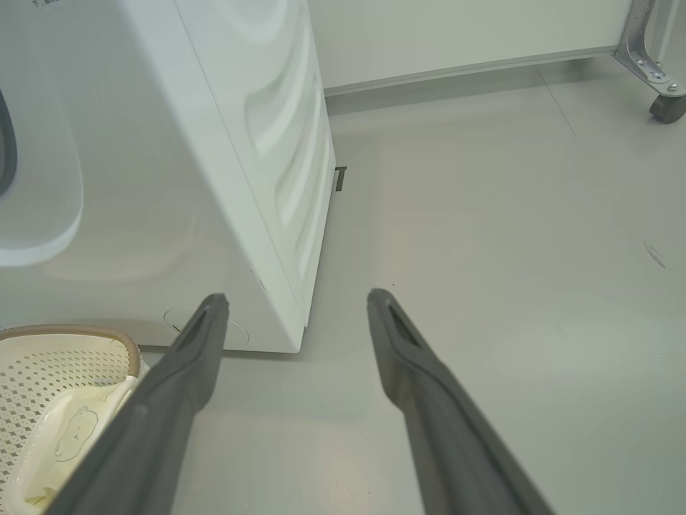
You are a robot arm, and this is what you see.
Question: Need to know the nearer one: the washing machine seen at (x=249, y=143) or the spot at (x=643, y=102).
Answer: the washing machine seen at (x=249, y=143)

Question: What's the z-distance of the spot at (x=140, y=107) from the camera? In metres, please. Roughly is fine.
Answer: roughly 0.20 m

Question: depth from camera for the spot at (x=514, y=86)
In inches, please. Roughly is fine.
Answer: roughly 33 in

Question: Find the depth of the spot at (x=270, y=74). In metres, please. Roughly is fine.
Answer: roughly 0.36 m

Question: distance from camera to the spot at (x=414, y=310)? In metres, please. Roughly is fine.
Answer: roughly 0.50 m

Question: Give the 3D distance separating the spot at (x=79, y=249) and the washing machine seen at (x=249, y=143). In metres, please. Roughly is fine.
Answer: roughly 0.20 m

